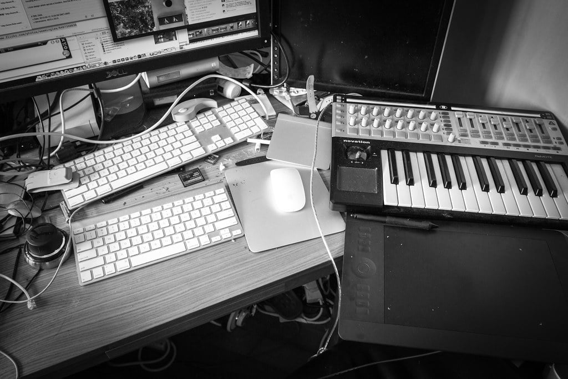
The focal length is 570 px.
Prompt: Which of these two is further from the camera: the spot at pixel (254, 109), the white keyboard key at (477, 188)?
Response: spot at pixel (254, 109)

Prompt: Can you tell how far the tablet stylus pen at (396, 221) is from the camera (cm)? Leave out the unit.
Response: 95.0

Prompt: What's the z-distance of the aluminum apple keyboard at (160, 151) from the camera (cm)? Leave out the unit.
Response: 103.9

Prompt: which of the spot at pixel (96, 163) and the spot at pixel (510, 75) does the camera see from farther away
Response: spot at pixel (510, 75)

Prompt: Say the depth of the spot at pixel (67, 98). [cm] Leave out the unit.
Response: 108.7

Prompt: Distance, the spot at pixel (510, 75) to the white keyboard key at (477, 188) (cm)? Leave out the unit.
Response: 33.9

